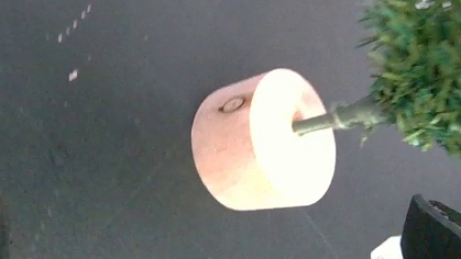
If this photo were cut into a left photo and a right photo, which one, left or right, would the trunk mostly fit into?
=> right
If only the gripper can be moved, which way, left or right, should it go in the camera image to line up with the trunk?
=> right
